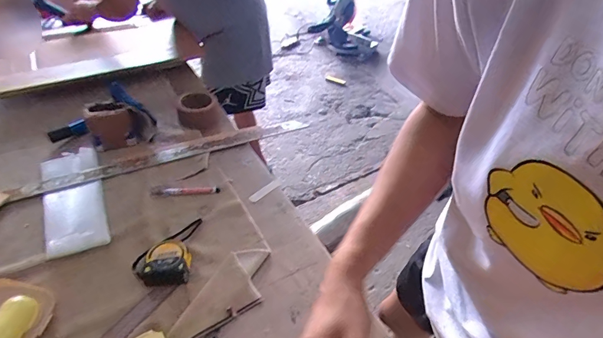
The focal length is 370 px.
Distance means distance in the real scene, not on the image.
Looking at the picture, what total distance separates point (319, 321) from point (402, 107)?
2287 mm

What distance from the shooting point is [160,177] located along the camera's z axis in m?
0.752

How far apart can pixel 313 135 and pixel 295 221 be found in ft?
5.079

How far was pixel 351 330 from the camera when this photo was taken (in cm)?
33.0

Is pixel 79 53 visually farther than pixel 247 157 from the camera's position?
Yes

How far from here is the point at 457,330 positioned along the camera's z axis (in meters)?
0.447

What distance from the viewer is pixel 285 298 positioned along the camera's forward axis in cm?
57.4

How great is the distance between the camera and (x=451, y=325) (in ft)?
1.508

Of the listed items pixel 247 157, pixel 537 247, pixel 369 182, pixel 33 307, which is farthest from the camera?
pixel 369 182

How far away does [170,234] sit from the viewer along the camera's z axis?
0.656m

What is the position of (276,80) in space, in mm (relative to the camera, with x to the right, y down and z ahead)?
(-184, -648, 2697)

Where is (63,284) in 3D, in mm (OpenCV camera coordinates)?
(-364, 177, 561)

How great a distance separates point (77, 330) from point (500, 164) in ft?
1.886

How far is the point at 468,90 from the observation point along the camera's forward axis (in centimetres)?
36.0

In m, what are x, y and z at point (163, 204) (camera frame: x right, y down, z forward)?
(-0.264, 0.068, 0.703)

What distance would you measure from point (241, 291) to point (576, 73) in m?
0.504

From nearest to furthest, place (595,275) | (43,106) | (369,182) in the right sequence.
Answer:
1. (595,275)
2. (43,106)
3. (369,182)

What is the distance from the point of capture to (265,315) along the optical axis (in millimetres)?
553

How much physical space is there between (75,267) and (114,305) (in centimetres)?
9.7

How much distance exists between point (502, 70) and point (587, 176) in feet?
0.297

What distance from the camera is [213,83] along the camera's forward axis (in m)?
1.276

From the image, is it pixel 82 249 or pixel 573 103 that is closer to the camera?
pixel 573 103

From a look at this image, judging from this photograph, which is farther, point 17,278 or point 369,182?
point 369,182
